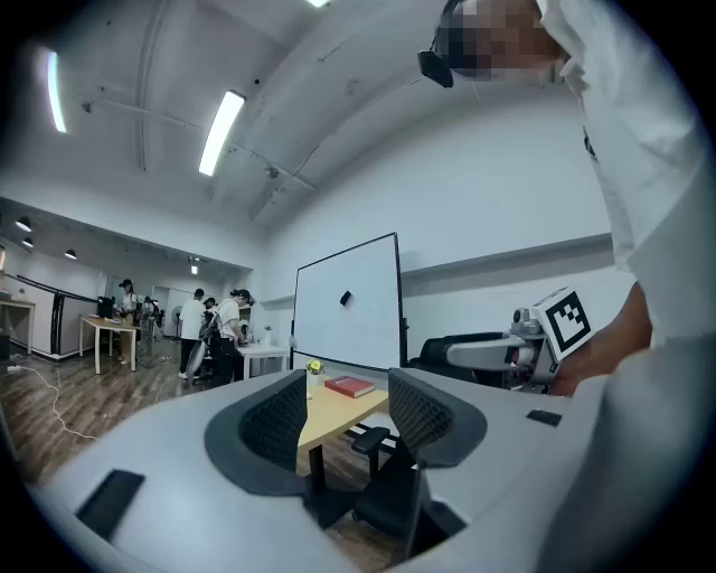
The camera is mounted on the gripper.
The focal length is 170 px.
am i right that the spot at pixel 234,259 is further from camera than the table at 335,412
Yep.
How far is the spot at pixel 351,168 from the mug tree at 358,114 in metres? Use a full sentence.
I don't see any mug tree in this image.
